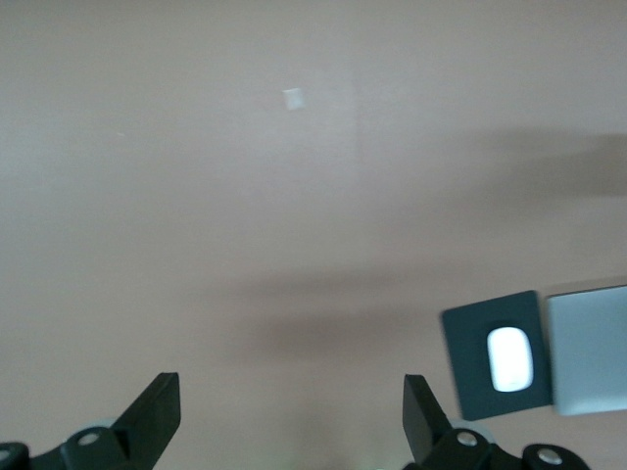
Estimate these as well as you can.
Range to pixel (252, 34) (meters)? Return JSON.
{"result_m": 0.565}
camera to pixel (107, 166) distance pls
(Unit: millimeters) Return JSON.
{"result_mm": 604}
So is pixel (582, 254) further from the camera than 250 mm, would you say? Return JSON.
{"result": true}
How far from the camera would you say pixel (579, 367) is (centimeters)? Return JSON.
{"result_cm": 61.9}
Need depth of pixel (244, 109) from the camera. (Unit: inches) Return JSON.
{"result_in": 23.0}
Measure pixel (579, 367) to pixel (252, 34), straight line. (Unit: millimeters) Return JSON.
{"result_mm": 743}
